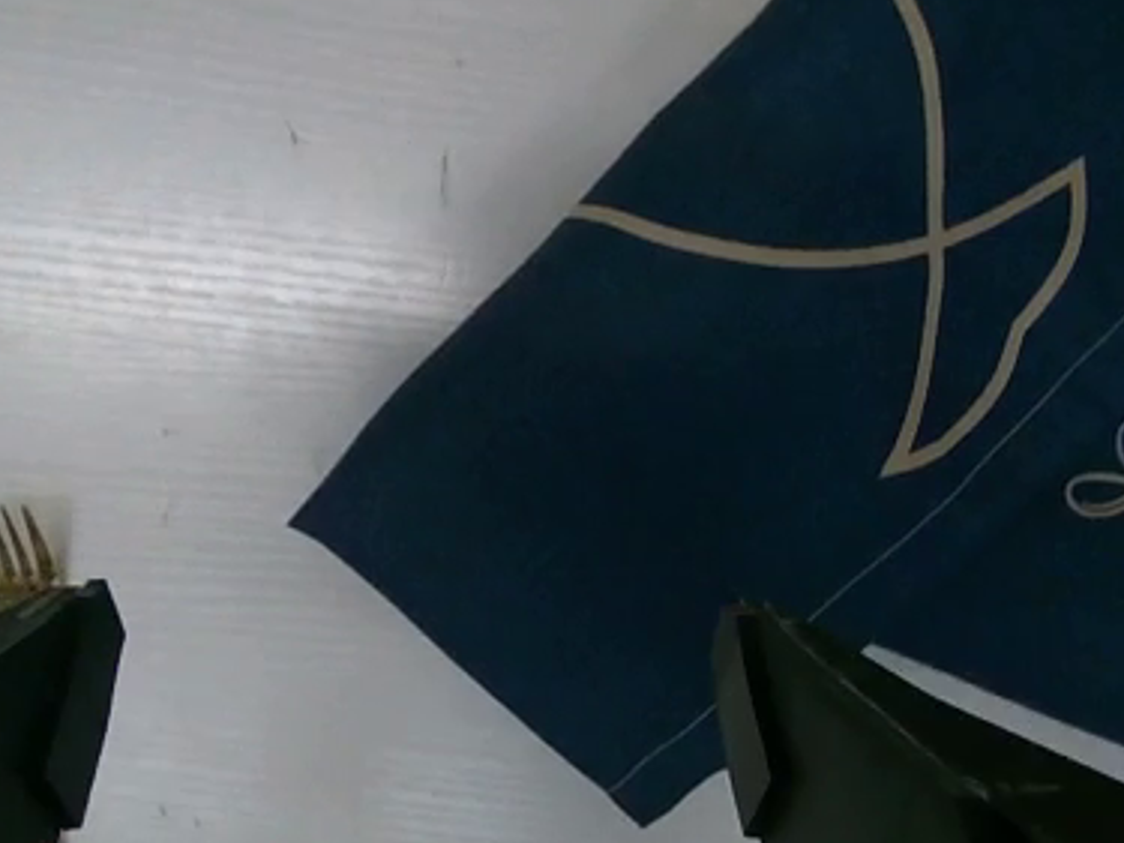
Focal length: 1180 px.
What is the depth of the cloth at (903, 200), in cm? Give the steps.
Actual size: about 14.9 cm
Opposite edges: (741, 40), (1121, 415)
Apparent size = sqrt((1121 - 741)^2 + (415 - 40)^2) = 534 px
Depth = focal length * actual size / apparent size = 1180 * 14.9 / 534 = 32.9 cm
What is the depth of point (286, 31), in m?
0.338
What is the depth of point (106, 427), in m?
0.361
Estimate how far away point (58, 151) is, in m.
0.346
